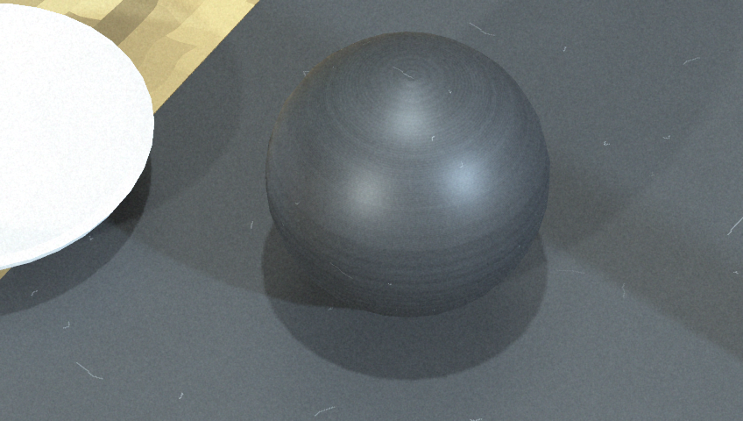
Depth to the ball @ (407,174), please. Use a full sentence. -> The ball @ (407,174) lies at roughly 48.7 centimetres from the camera.
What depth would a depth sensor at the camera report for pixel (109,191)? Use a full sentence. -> The depth at pixel (109,191) is 54.3 centimetres.
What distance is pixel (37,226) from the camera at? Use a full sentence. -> The z-distance from the camera to pixel (37,226) is 54.5 centimetres.
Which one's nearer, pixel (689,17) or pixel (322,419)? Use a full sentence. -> Comparing pixel (689,17) with pixel (322,419), the nearer to the camera is pixel (322,419).
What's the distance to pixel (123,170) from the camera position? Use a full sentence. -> Along the camera's viewing axis, pixel (123,170) is 54.5 centimetres out.
